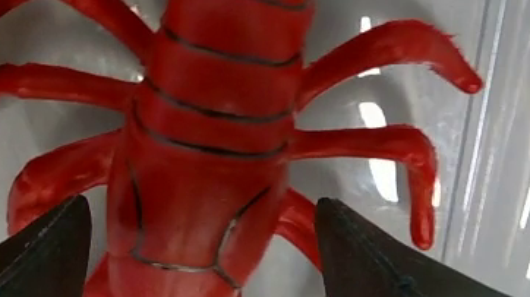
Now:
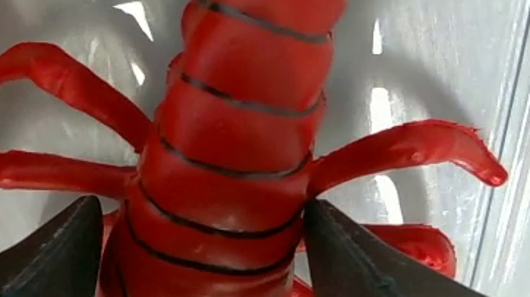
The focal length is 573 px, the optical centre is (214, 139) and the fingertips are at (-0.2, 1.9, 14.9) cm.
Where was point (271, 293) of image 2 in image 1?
[267, 180]
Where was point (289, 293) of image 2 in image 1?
[284, 196]
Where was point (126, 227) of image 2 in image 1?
[134, 122]
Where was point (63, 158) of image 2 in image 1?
[76, 72]
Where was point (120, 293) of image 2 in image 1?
[129, 185]
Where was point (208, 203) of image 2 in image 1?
[210, 88]
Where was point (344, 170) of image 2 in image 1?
[331, 74]
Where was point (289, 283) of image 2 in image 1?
[284, 184]
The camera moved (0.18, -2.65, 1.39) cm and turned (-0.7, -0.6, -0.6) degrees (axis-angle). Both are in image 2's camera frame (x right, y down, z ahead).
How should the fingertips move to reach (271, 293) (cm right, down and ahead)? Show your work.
Match in image 1: (267, 180)
Lens distortion: small
Without the rotation = (267, 180) rotated by (0.7, 0.6, 0.6) degrees = (273, 174)
Parallax in y = 174 - 293 = -119 px
Pixels from centre = 174 - 139 = 35 px
Depth = (focal length * move down - pixels from centre * move ahead) / parallax = (573 * (-2.65) - 35 * 1.39) / (-119) = (-1518.45 - 48.65) / (-119) = -1567.1 / (-119) = 13.2 cm
Right of the camera = (x - centre x) * depth / focal length = (271 - 214) * 13.2 / 573 = 1.3 cm
Down from the camera = (y - centre y) * depth / focal length = (293 - 139) * 13.2 / 573 = 3.5 cm
From the fingertips = (right, down, depth) - fingertips = (1.3, 3.5, 13.2) - (-0.2, 1.9, 14.9) = (1.5, 1.6, -1.7) cm
Would the fingertips close on that exact spot? yes
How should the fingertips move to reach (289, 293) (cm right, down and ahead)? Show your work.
Match in image 1: (284, 196)
Lens distortion: small
Without the rotation = (284, 196) rotated by (0.7, 0.6, 0.6) degrees = (289, 190)
Parallax in y = 190 - 293 = -103 px
Pixels from centre = 190 - 139 = 51 px
Depth = (focal length * move down - pixels from centre * move ahead) / parallax = (573 * (-2.65) - 51 * 1.39) / (-103) = (-1518.45 - 70.89) / (-103) = -1589.34 / (-103) = 15.4 cm
Right of the camera = (x - centre x) * depth / focal length = (289 - 214) * 15.4 / 573 = 2.0 cm
Down from the camera = (y - centre y) * depth / focal length = (293 - 139) * 15.4 / 573 = 4.1 cm
From the fingertips = (right, down, depth) - fingertips = (2.0, 4.1, 15.4) - (-0.2, 1.9, 14.9) = (2.2, 2.2, 0.5) cm
Would the fingertips close on that exact spot? maybe
